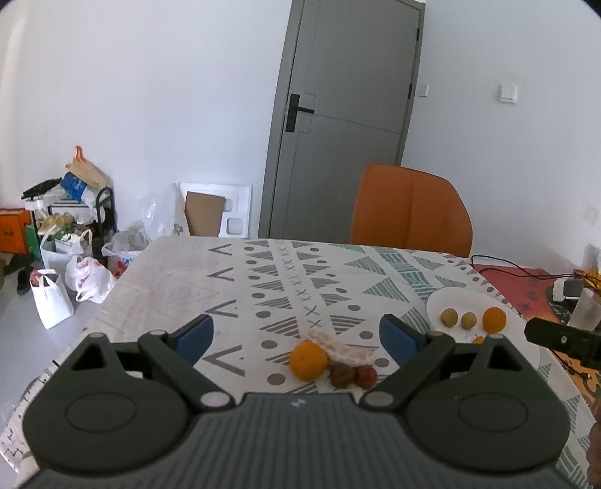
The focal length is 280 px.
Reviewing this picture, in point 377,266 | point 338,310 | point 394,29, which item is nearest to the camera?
point 338,310

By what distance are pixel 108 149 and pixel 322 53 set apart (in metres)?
1.44

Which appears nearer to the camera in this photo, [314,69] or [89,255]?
[89,255]

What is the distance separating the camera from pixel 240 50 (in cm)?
128.1

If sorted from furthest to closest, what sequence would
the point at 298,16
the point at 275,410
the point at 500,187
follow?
the point at 298,16 → the point at 500,187 → the point at 275,410

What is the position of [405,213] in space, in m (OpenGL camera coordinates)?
(0.346, 0.120, -0.851)

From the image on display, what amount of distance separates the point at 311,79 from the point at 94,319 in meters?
1.62

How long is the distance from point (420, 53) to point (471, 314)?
183.7 centimetres

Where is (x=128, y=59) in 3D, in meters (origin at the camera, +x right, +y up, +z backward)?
(-1.017, 1.149, -1.147)

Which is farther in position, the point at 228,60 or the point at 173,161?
the point at 173,161

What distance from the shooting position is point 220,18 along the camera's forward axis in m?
1.16

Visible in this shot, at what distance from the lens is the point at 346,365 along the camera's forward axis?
0.27 meters

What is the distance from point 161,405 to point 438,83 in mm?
1815

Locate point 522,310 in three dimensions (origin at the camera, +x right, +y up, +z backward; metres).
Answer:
(0.477, -0.127, -0.441)

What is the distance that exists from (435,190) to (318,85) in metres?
1.03

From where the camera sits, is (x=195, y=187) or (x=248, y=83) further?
(x=195, y=187)

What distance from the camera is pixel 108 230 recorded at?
149.1 centimetres

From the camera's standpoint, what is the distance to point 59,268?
1.10 meters

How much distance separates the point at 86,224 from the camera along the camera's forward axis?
132.3cm

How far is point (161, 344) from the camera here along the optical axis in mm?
83

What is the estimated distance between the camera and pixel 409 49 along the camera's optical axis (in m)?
1.39

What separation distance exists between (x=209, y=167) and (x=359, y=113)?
0.98m

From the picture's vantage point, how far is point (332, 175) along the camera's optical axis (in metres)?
1.72
